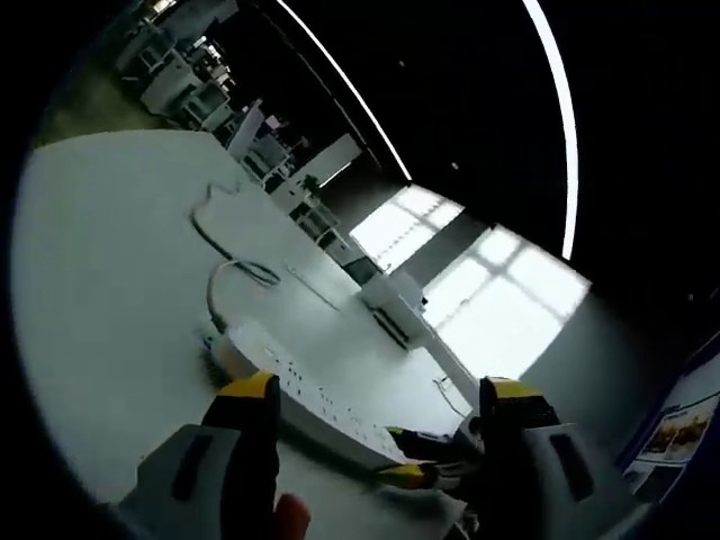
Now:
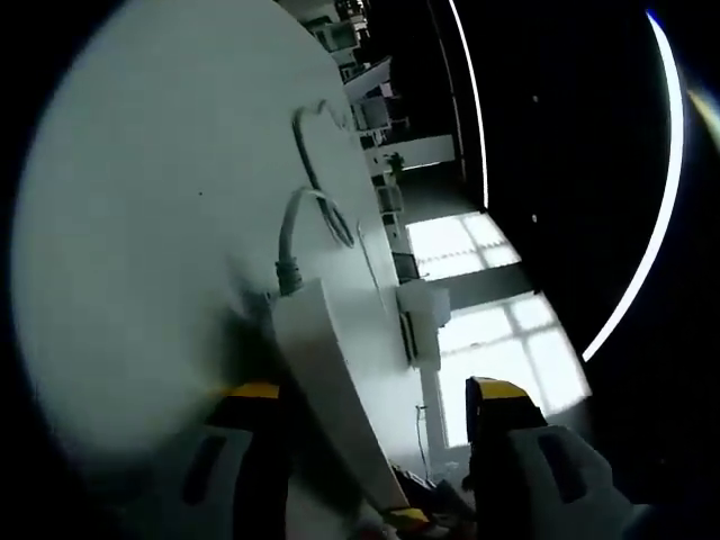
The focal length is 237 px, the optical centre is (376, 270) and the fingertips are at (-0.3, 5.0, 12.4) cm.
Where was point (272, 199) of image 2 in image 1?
[194, 282]
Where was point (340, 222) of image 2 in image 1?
[265, 271]
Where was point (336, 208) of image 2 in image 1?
[256, 263]
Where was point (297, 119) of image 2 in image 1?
[193, 217]
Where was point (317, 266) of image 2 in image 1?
[250, 315]
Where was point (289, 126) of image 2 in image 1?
[189, 224]
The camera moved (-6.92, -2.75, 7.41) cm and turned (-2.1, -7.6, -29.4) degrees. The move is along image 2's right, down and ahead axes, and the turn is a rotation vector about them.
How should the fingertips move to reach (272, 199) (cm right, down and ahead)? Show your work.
Same point in image 1: (194, 282)
Lens distortion: too large to triangulate
Depth by eye ≈ 15.8 cm
Right of the camera ≈ -7.7 cm
Down from the camera ≈ -5.2 cm
From the fingertips = (right, down, depth) - fingertips = (-7.7, -5.2, 15.8) - (-0.3, 5.0, 12.4) = (-7.4, -10.2, 3.4) cm
Between the fingers? no
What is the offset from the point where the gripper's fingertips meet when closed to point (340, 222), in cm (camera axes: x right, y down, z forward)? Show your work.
Same point in image 1: (265, 271)
Lens distortion: too large to triangulate
Depth by eye ≈ 34.0 cm
Right of the camera ≈ -5.3 cm
Down from the camera ≈ -7.0 cm
From the fingertips = (right, down, depth) - fingertips = (-5.3, -7.0, 34.0) - (-0.3, 5.0, 12.4) = (-5.0, -12.0, 21.6) cm
Between the fingers? no
